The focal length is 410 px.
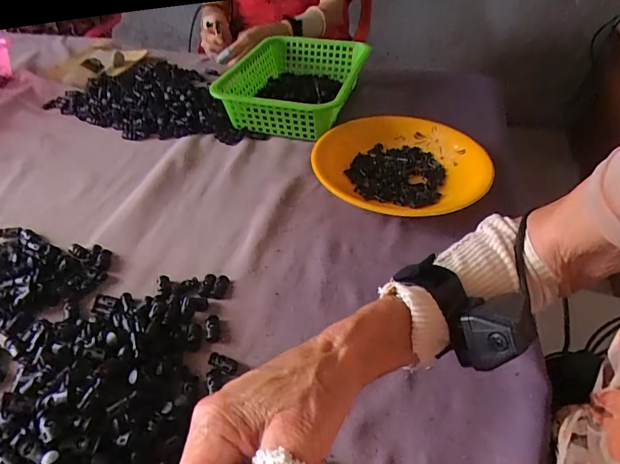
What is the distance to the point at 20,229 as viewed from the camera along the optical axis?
52.1 centimetres

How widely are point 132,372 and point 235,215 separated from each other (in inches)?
10.08

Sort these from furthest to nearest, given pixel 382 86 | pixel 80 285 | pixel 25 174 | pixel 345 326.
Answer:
pixel 382 86
pixel 25 174
pixel 80 285
pixel 345 326

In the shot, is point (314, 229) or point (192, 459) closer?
point (192, 459)

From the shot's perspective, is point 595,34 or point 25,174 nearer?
point 25,174

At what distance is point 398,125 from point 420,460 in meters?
0.495

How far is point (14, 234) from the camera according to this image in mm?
517

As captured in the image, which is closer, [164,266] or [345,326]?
[345,326]

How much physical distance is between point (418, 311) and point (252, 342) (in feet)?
0.677

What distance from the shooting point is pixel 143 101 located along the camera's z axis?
2.393ft

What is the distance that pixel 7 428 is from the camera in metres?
0.309

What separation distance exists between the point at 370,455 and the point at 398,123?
0.502 meters

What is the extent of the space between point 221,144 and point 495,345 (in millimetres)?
552

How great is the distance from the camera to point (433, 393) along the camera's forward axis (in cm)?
36.3

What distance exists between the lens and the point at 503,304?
270 mm

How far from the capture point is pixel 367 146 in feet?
2.129

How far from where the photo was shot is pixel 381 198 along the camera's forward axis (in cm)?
56.1

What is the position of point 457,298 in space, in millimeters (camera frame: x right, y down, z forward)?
(99, 44, 275)

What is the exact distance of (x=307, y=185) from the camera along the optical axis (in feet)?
1.921

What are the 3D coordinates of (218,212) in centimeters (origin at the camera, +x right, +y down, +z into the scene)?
(-12.7, -2.7, 56.6)

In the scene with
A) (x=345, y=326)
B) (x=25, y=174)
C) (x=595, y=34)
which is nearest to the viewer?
(x=345, y=326)

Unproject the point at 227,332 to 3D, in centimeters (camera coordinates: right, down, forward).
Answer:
(-8.3, 10.1, 41.5)
